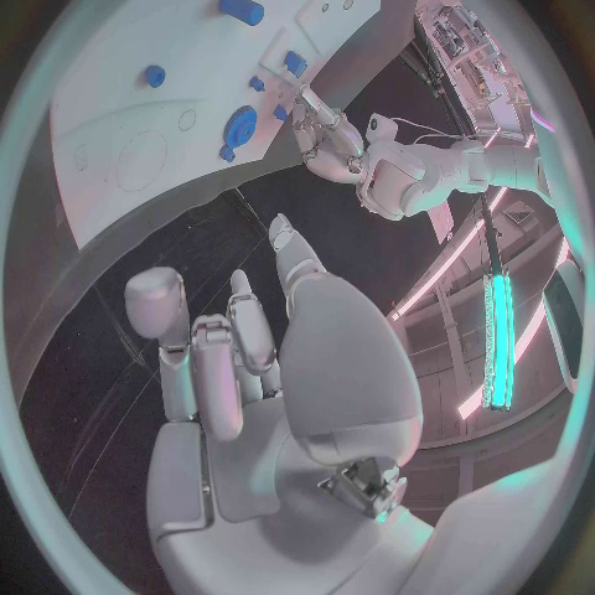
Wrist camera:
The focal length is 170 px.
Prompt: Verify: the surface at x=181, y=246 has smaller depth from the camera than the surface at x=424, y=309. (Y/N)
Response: Y.

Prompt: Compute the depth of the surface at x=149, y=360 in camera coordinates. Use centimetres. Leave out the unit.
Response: 50.2

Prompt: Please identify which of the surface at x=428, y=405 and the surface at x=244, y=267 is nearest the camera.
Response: surface at x=244, y=267

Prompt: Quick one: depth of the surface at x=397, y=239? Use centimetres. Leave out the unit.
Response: 97.0

